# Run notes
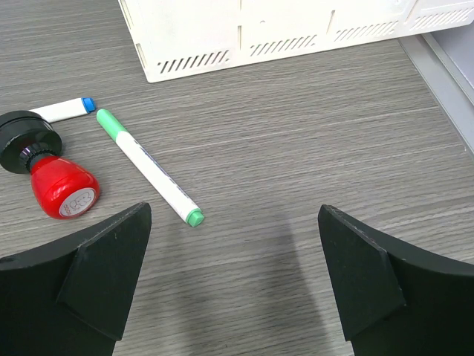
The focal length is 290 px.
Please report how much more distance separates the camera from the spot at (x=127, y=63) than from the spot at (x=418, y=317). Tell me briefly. About 19.9cm.
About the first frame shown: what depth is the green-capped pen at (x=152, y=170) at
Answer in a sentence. It's about 20.5cm away.
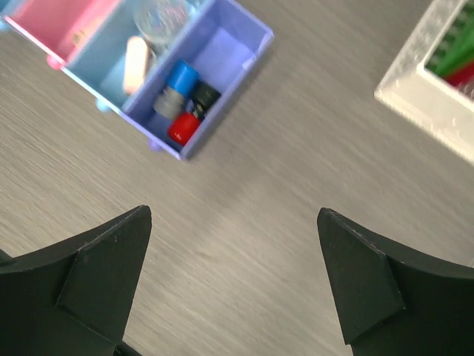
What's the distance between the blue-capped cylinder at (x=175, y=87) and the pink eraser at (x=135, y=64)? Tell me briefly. ~5.2cm
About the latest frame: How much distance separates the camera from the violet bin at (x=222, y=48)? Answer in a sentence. It's 36.9cm away.
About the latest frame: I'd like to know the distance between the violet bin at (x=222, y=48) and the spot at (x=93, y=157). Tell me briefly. Estimated: 21.4cm.
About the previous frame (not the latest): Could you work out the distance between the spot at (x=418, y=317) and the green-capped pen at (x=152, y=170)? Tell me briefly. Approximately 17.6cm.
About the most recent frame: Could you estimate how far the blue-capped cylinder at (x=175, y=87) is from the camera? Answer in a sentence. It's 32.8cm away.
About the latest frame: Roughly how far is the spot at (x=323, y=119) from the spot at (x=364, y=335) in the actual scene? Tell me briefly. approx 31.8cm
